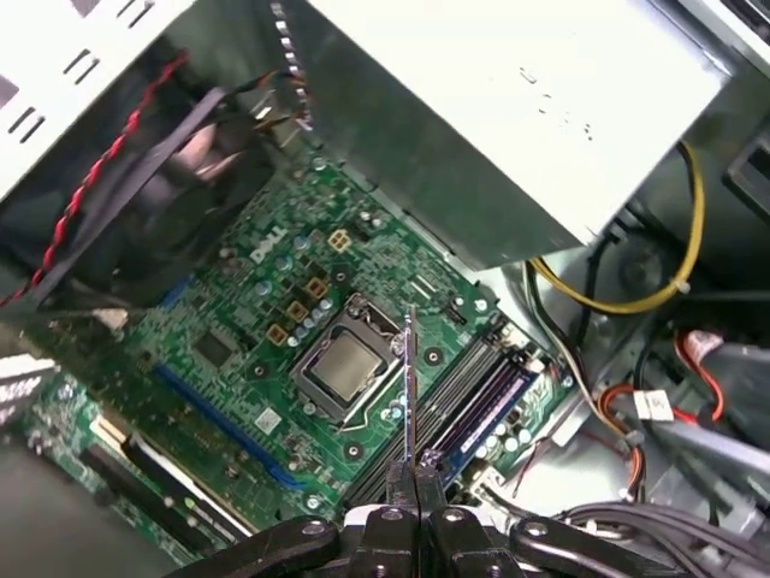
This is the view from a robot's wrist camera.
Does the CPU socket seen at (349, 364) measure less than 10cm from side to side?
yes
